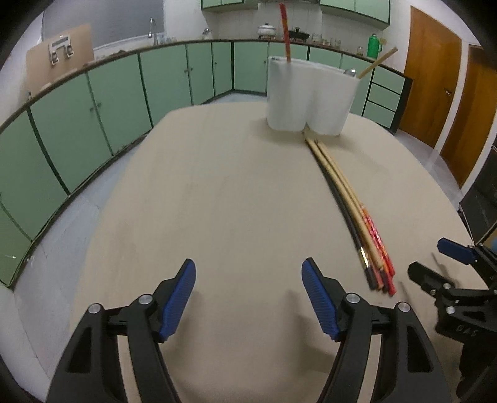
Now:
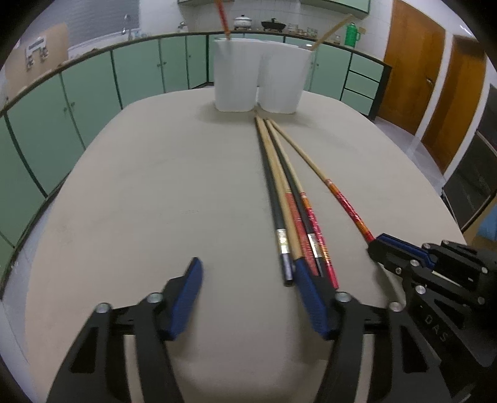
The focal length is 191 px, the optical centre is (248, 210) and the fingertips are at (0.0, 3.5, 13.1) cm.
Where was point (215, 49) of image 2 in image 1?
[274, 71]
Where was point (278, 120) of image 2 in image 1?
[327, 142]
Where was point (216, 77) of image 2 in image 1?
[271, 97]
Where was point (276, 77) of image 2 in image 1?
[327, 101]
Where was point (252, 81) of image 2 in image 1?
[305, 104]
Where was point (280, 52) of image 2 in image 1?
[333, 78]
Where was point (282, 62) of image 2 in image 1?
[333, 87]
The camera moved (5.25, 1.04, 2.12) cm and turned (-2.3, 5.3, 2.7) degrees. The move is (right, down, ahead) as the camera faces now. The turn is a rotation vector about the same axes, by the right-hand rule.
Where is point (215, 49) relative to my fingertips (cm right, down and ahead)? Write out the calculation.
In image 1: (274, 71)
Lens distortion: too large to triangulate
Estimated depth ≈ 18.9 cm
Right of the camera ≈ -4.6 cm
Down from the camera ≈ -22.4 cm
From the fingertips = (right, down, depth) - fingertips = (-4.6, -22.4, 18.9) - (0.0, 3.5, 13.1) = (-4.6, -25.9, 5.8) cm
If I closed now, would that point be between the fingertips? no
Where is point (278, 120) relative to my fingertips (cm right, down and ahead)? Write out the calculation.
In image 1: (327, 142)
Lens distortion: too large to triangulate
Estimated depth ≈ 26.7 cm
Right of the camera ≈ 4.6 cm
Down from the camera ≈ -13.9 cm
From the fingertips = (right, down, depth) - fingertips = (4.6, -13.9, 26.7) - (0.0, 3.5, 13.1) = (4.6, -17.4, 13.6) cm
If I closed now, would that point be between the fingertips? no
